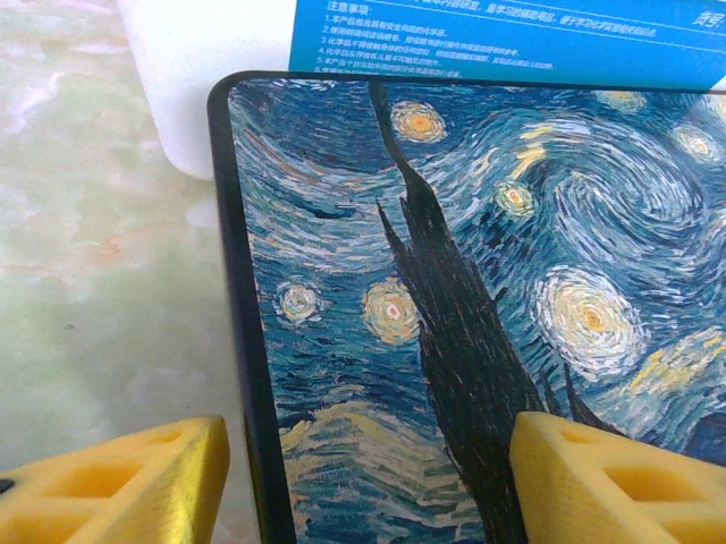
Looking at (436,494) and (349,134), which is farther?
(349,134)

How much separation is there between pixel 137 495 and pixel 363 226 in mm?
77

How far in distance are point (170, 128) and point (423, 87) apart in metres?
0.097

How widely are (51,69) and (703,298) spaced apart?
28.5 centimetres

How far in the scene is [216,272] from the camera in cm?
18.7

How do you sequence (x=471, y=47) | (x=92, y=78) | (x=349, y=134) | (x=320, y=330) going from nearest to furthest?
(x=320, y=330), (x=349, y=134), (x=471, y=47), (x=92, y=78)

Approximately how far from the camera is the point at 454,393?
0.098 meters

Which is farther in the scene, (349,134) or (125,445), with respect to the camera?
(349,134)

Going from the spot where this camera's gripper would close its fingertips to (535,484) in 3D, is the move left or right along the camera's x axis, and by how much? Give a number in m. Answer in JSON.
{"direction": "right", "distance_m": 0.031}

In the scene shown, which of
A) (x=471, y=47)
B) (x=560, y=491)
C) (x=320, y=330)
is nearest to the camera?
(x=560, y=491)

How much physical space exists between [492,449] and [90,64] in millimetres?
253

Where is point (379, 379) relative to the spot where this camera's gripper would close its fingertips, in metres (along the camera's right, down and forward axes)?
(0.002, -0.007, 0.001)

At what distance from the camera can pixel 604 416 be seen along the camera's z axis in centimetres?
10.2

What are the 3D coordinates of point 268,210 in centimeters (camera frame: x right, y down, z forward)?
(-2.4, -1.5, 11.2)

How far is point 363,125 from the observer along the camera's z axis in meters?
0.132

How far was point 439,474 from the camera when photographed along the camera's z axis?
90mm

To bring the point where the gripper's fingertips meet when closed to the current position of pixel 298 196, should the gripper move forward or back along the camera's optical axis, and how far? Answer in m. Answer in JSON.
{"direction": "forward", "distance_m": 0.021}

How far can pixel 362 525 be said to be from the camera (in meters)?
0.083

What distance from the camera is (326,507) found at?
83 millimetres

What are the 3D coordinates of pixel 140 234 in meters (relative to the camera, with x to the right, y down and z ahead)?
(-0.094, -0.016, 0.186)

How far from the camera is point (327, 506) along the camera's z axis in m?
0.083

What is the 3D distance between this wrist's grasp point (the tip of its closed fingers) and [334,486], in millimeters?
17

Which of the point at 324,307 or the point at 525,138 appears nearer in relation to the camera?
the point at 324,307

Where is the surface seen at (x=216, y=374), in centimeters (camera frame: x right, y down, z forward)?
(-5.5, 3.9, 16.7)

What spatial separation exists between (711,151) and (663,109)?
23mm

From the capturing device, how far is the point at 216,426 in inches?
3.48

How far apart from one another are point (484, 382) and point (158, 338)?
0.125 metres
